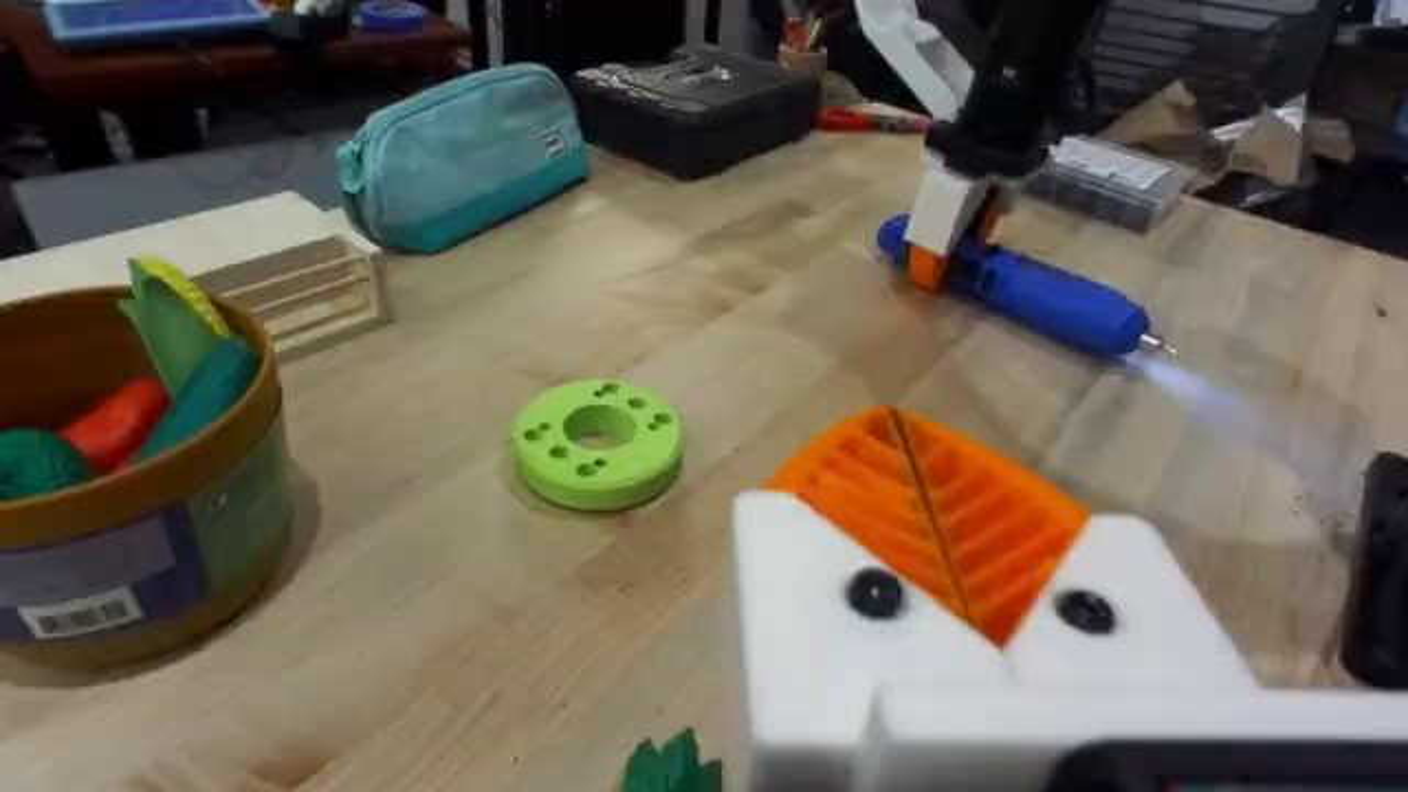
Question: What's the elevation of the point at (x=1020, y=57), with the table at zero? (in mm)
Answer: About 175 mm.

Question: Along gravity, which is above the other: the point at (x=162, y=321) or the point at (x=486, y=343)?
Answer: The point at (x=162, y=321).

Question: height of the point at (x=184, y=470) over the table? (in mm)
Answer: About 90 mm.

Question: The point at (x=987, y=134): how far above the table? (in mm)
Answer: About 126 mm.

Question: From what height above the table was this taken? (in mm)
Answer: About 287 mm.

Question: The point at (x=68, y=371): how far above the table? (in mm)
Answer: About 65 mm.

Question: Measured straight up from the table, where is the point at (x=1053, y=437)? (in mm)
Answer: About 0 mm.

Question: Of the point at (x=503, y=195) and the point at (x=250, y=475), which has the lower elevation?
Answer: The point at (x=503, y=195).

